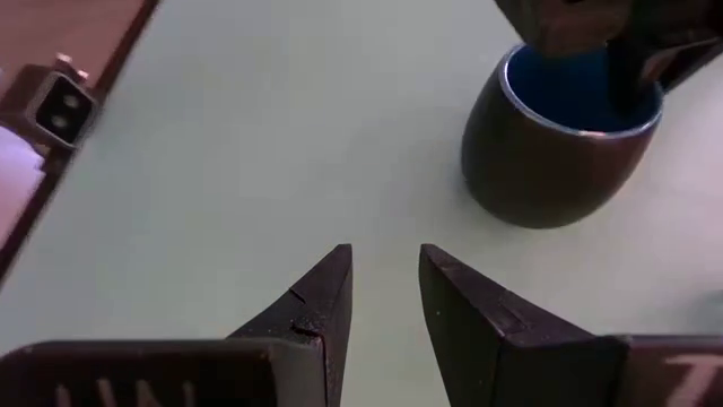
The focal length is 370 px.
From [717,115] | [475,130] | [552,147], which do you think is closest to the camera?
[552,147]

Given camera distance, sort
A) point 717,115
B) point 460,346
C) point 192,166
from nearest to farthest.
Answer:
1. point 460,346
2. point 192,166
3. point 717,115

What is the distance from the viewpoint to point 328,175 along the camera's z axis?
30.5 cm

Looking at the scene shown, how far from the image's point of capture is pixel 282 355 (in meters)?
0.036

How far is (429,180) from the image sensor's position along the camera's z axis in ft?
1.009

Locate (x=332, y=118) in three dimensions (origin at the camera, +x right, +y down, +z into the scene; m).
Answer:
(-0.026, -0.077, 0.326)

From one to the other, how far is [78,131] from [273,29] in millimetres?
193

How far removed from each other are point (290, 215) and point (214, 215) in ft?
0.198

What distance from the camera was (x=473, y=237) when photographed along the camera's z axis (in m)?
0.291

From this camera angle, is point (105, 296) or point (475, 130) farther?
point (105, 296)

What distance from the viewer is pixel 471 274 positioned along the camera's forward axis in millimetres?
85

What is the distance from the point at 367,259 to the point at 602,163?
0.165 m

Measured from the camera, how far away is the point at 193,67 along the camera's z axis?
33.8 cm

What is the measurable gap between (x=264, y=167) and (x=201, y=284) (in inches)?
4.08

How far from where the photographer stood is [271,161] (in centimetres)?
30.7

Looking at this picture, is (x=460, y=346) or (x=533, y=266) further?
(x=533, y=266)

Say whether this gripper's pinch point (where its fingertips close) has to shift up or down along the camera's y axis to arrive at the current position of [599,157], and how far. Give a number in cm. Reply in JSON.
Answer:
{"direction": "up", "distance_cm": 4.4}

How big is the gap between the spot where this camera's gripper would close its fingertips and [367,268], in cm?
17.2

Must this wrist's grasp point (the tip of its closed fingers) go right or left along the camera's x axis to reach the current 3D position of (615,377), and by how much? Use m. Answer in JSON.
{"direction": "right", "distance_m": 0.017}

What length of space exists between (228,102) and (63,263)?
0.179 m

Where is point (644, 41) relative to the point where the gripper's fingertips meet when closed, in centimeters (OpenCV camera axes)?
(12.0, -9.4, 5.8)

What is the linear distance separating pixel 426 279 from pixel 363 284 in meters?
0.180

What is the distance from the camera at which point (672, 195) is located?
312 mm

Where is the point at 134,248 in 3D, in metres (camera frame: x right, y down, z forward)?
(-0.172, 0.033, 0.274)

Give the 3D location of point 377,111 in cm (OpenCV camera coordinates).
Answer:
(1.5, -8.4, 33.0)

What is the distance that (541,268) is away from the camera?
285mm

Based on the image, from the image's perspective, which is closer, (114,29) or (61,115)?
(61,115)
